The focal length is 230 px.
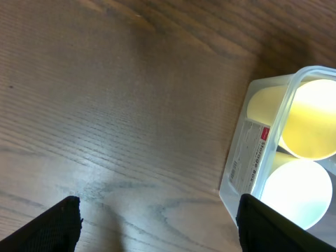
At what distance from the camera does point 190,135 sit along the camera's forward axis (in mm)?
292

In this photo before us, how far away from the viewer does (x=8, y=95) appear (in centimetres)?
24.8

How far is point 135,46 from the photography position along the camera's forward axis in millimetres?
261

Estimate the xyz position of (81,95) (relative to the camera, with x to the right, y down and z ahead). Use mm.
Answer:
(-102, -36, 261)

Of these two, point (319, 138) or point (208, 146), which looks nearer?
point (319, 138)

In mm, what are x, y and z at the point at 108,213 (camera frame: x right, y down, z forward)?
(-79, 115, 296)

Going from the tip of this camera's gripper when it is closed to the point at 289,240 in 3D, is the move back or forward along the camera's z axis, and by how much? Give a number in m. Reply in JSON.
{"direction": "back", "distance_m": 0.033}

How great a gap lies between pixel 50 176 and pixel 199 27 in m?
0.255

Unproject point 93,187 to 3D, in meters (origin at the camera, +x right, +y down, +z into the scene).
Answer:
(-0.096, 0.078, 0.285)

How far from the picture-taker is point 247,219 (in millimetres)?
87

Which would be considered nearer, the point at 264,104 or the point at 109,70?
the point at 264,104

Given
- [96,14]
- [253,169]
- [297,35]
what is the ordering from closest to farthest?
[253,169] → [96,14] → [297,35]

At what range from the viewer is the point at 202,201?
313 millimetres

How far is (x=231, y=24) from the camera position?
0.273m

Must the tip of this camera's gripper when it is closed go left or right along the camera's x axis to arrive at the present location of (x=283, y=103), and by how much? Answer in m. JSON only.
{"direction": "right", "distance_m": 0.105}

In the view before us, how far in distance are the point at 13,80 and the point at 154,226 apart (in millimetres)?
253

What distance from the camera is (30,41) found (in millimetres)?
242

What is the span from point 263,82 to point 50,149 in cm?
26.4

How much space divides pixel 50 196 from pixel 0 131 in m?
0.099

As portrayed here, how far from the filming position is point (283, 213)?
23.2 cm

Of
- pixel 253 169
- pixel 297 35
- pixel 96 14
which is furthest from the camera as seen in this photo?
pixel 297 35

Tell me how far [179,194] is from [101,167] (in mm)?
110

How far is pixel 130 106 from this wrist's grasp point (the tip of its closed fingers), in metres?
0.191

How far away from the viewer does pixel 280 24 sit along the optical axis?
0.282m

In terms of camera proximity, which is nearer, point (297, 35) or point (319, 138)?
point (319, 138)

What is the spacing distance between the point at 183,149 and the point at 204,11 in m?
0.167

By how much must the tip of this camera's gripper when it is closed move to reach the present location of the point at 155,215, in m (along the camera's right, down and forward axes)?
(-0.011, 0.087, 0.211)
